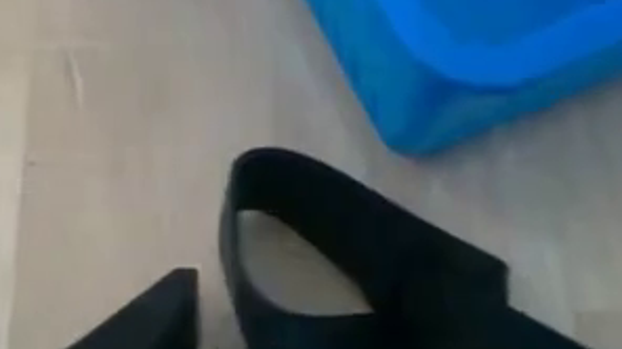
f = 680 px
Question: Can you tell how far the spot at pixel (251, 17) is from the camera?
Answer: The camera is 12.3 cm from the spot at pixel (251, 17).

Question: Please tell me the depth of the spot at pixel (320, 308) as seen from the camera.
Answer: Maybe 10.4 cm.

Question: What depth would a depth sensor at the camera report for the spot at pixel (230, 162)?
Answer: About 11.3 cm from the camera.

